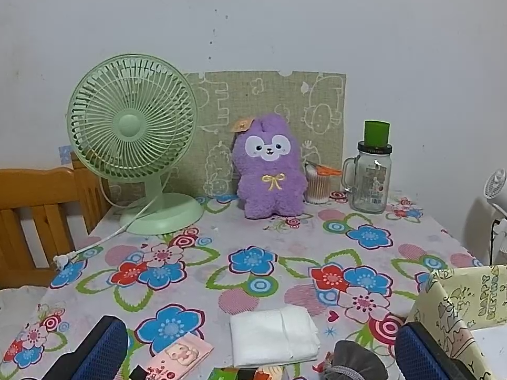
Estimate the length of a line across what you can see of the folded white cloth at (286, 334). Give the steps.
Real size ≈ 9.4 cm
Endpoints: (231, 343), (318, 330)
Apparent size = √((318 - 231)² + (343 - 330)²) = 88 px
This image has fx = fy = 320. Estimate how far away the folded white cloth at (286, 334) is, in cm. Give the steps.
Distance from the camera = focal length · real size / apparent size = 320 · 9.4 / 88 = 34.2 cm
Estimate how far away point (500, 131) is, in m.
0.728
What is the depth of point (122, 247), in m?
0.527
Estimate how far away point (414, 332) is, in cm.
9.8
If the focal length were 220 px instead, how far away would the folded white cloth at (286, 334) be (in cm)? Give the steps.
Distance from the camera = focal length · real size / apparent size = 220 · 9.4 / 88 = 23.5 cm
